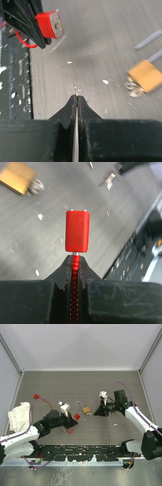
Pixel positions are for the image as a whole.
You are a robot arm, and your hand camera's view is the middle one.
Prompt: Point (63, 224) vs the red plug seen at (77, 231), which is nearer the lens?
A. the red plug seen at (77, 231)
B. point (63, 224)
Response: A

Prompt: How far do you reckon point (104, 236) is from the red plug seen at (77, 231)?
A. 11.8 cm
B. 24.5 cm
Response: B

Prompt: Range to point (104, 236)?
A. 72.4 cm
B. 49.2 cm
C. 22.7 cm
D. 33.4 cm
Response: D

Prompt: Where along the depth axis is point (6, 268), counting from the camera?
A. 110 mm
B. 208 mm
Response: B

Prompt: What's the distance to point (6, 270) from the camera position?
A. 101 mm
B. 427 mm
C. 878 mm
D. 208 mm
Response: D

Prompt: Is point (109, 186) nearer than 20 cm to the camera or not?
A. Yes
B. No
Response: B

